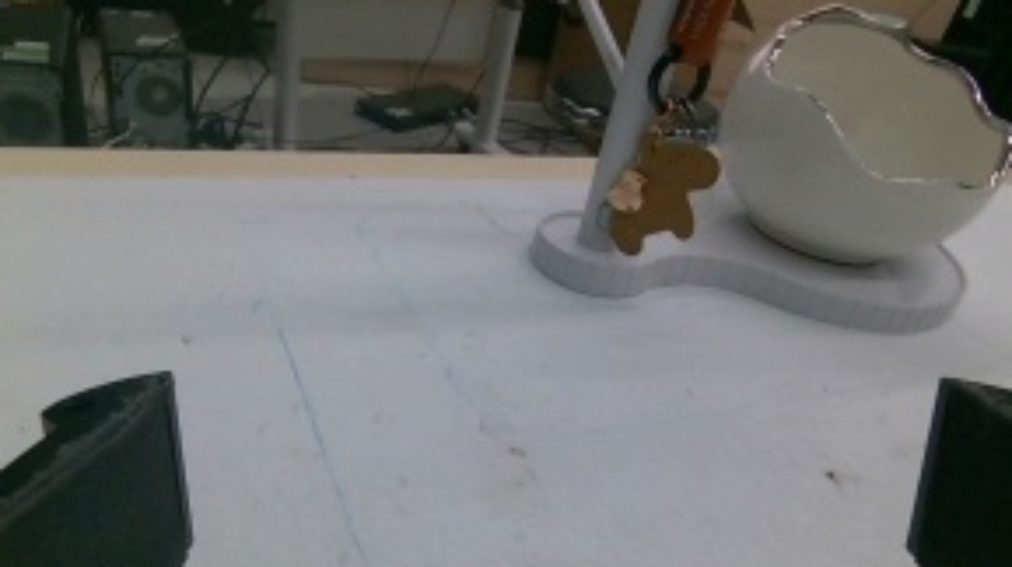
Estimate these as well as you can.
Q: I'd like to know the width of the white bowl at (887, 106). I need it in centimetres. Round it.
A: 12
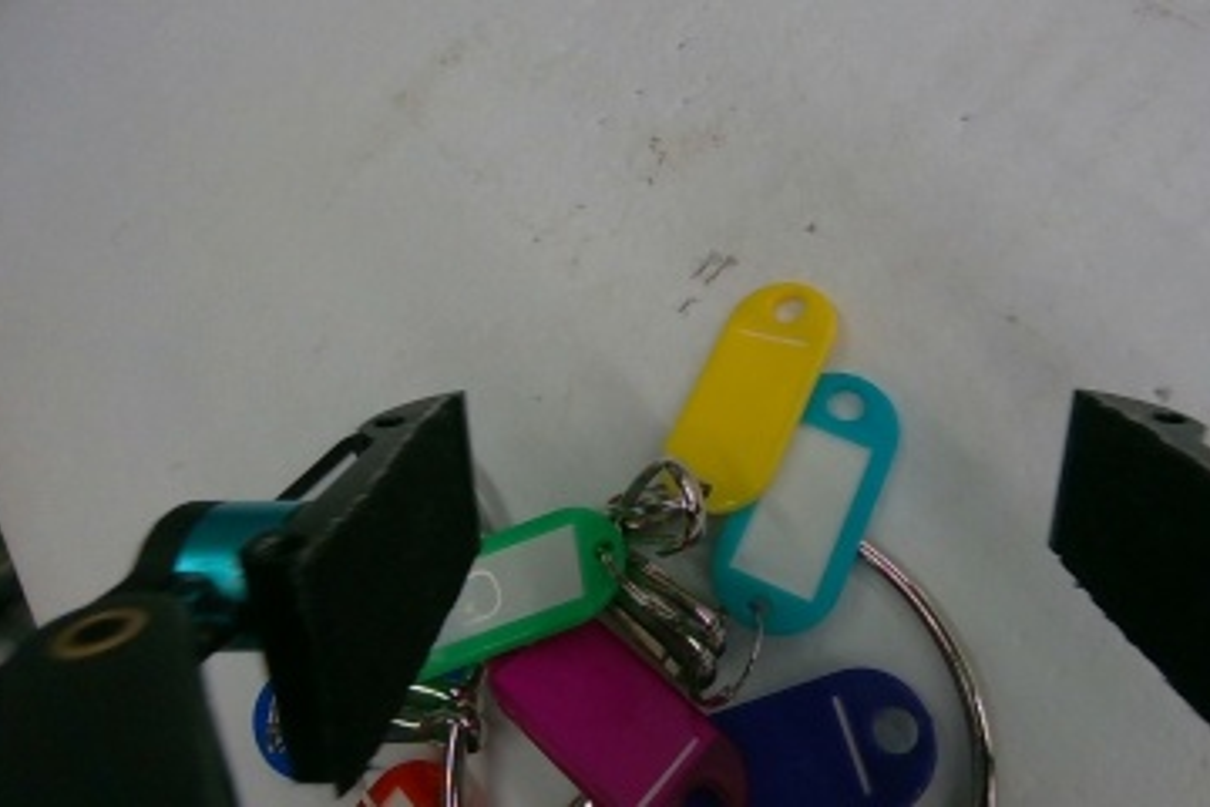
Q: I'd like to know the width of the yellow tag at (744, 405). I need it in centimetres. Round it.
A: 2
